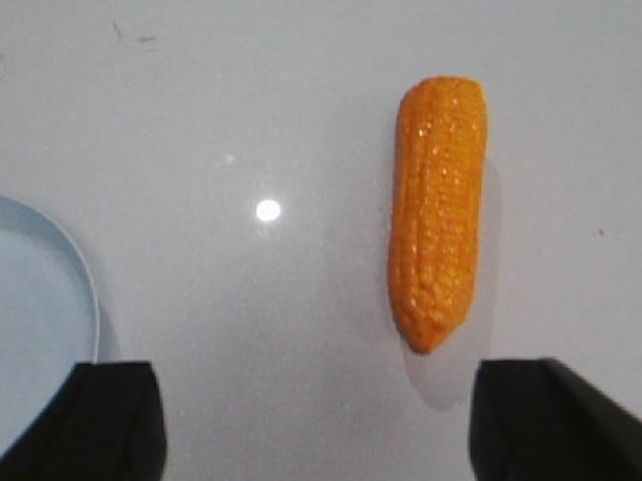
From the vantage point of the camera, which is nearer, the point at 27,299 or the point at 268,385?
the point at 268,385

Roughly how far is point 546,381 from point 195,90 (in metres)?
0.339

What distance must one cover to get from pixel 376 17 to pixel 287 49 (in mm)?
57

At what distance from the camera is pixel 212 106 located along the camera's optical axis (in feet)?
1.311

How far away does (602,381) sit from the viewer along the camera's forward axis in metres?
0.312

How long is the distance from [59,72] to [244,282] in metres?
0.187

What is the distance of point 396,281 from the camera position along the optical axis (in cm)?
30.8

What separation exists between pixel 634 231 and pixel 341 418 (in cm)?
16.6

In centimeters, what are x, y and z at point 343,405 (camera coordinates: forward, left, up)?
(31.4, -1.0, -7.3)

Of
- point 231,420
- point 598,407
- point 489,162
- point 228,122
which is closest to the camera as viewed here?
point 598,407

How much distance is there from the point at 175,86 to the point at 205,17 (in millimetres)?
56

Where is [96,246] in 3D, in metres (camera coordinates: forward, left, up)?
(0.361, 0.116, -0.003)

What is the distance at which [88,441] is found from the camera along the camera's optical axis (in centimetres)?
9.0

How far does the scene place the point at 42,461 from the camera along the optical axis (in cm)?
8.6

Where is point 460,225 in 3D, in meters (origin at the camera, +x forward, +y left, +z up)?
(0.309, -0.061, 0.007)

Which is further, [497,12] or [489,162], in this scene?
[497,12]

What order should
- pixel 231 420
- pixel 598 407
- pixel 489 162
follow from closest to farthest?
pixel 598 407, pixel 231 420, pixel 489 162

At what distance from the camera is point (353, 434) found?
30.8 cm

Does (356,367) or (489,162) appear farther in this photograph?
(489,162)

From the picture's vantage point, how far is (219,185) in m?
0.374

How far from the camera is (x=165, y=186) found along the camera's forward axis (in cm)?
37.6

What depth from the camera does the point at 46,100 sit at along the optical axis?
0.410m

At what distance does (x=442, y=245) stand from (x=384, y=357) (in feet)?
0.193
